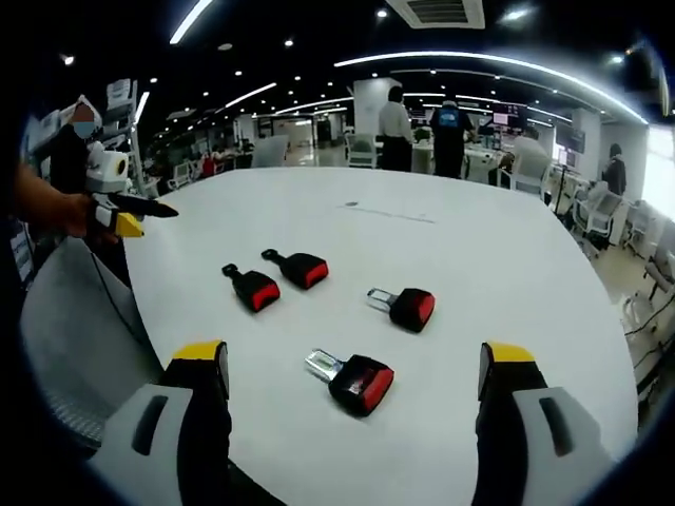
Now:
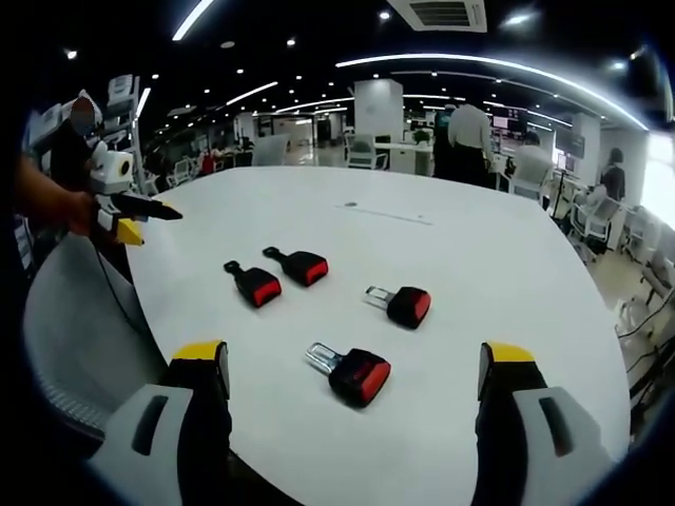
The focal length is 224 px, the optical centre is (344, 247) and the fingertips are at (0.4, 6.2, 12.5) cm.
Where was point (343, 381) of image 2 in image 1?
[344, 389]
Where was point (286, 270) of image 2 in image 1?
[285, 273]
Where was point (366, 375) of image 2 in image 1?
[368, 383]
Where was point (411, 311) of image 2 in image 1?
[415, 314]
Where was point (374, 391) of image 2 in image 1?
[377, 399]
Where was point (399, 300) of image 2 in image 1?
[402, 303]
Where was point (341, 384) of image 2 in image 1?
[342, 393]
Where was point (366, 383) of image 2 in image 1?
[368, 391]
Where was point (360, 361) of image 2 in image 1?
[362, 367]
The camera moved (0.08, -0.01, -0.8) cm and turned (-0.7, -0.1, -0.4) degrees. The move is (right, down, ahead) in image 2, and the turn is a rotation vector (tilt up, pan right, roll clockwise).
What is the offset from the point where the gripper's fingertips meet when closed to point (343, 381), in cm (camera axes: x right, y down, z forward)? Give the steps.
Match in image 1: (344, 389)
Lens distortion: too large to triangulate
Estimated depth ≈ 18.0 cm
Right of the camera ≈ -0.1 cm
Down from the camera ≈ 12.4 cm
Offset = (right, down, depth) − fingertips = (-0.1, 12.4, 18.0) − (0.4, 6.2, 12.5) = (-0.5, 6.2, 5.5) cm
If I closed now, would that point be between the fingertips? no
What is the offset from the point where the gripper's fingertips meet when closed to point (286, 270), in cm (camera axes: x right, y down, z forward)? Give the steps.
Match in image 1: (285, 273)
Lens distortion: small
With the camera's turn undone = (285, 273) rotated by (0.7, 0.1, 0.4) degrees = (285, 270)
Disparity in x = 285 − 286 = -1 px, too small to triangulate
Estimated depth ≈ 36.1 cm
Right of the camera ≈ -9.6 cm
Down from the camera ≈ 3.8 cm
Offset = (right, down, depth) − fingertips = (-9.6, 3.8, 36.1) − (0.4, 6.2, 12.5) = (-10.0, -2.4, 23.6) cm
If I closed now, would that point be between the fingertips? no
